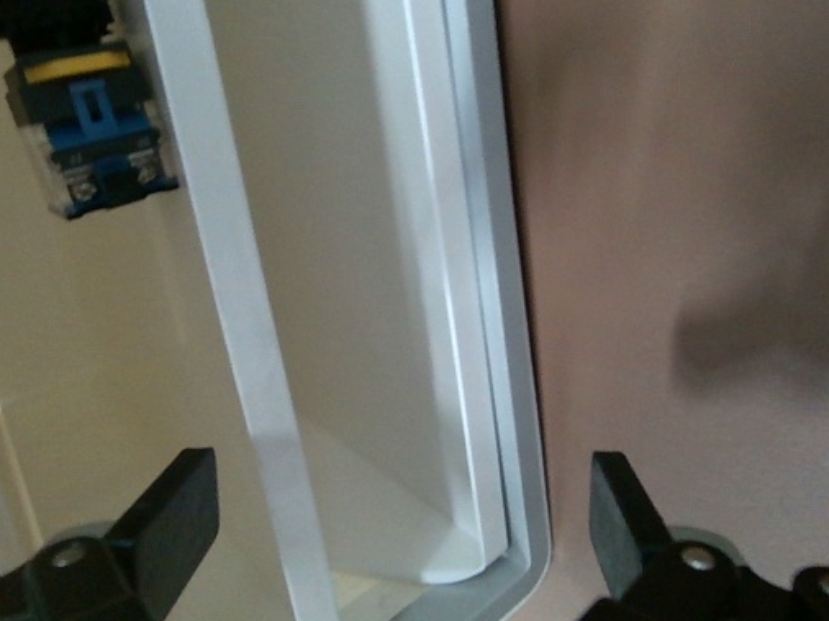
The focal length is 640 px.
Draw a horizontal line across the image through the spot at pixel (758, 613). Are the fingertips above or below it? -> above
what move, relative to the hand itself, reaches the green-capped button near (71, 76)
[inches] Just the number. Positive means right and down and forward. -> (-3.2, -4.1, -0.1)
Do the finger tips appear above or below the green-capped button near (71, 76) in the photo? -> below
